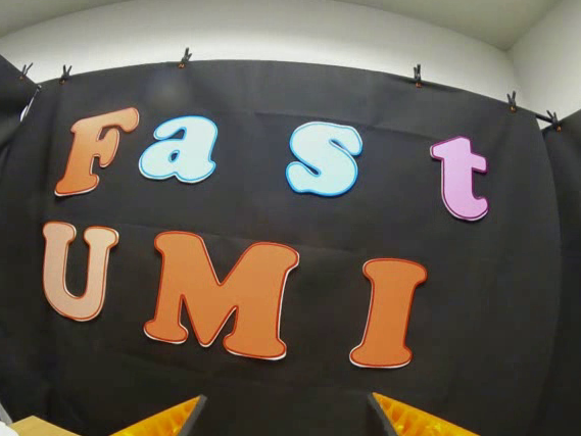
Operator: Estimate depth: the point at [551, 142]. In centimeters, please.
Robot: About 90.4 centimeters
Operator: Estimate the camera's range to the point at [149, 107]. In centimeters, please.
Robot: About 88.8 centimeters
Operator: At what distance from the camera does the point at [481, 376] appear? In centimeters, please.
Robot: About 67.5 centimeters
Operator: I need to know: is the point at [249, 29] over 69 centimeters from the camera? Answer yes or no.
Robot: Yes
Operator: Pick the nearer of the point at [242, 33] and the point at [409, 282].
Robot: The point at [409, 282]
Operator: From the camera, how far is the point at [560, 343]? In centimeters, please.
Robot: About 65.2 centimeters
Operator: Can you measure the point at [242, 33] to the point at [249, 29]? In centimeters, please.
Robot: About 4.8 centimeters
